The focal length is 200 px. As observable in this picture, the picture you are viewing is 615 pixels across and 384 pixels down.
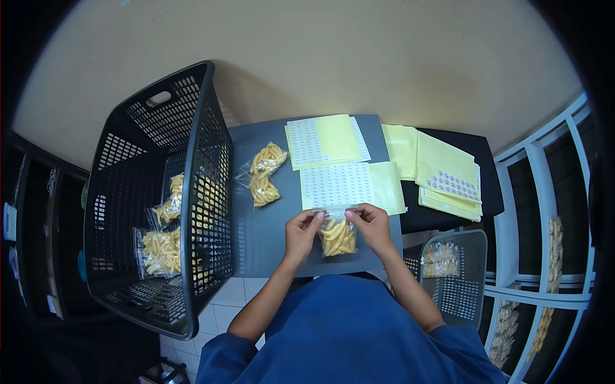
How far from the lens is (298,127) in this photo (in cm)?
59.7

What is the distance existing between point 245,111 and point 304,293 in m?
0.544

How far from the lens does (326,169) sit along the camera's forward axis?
56.7 cm

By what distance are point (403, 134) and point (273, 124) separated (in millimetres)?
471

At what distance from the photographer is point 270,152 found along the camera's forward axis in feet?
1.844

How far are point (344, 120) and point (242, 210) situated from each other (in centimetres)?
42.8

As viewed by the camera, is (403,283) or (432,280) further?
(432,280)

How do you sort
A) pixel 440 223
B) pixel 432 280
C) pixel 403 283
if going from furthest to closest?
pixel 432 280, pixel 440 223, pixel 403 283

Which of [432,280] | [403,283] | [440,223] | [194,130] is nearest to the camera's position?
[194,130]

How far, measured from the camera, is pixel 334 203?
550 mm

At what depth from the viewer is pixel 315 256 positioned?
0.534 metres

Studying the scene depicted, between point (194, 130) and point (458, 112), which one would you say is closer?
point (194, 130)

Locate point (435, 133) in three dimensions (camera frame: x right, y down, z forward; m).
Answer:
(0.543, -0.287, 0.641)

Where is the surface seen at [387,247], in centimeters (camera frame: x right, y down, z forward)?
(17.2, 9.1, 37.3)

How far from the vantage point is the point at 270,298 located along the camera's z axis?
378 mm

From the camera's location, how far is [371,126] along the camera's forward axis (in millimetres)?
579

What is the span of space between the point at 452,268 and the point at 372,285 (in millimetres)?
741

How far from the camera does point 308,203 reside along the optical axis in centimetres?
55.4

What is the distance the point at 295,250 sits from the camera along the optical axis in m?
0.392

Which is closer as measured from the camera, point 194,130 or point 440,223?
point 194,130

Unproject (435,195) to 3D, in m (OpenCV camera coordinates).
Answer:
(0.466, -0.028, 0.580)

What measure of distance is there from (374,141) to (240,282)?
125.9cm

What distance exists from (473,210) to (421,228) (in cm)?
25.9
